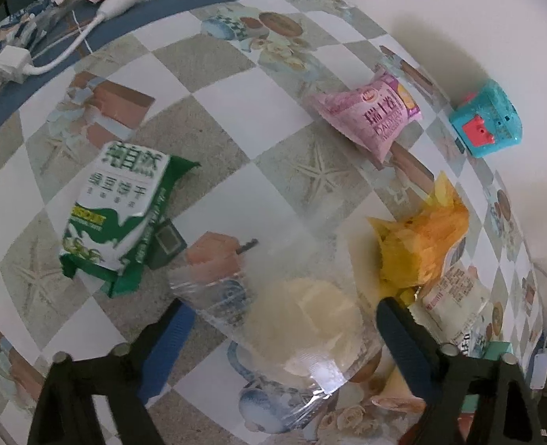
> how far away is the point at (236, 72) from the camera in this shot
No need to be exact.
16 centimeters
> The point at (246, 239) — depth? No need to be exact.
13 centimeters
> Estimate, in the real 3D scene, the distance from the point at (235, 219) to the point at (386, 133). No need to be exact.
12 centimeters
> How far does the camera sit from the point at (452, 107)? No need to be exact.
26 centimeters
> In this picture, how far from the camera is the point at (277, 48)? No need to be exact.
18 centimeters
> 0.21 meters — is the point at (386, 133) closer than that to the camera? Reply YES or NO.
YES
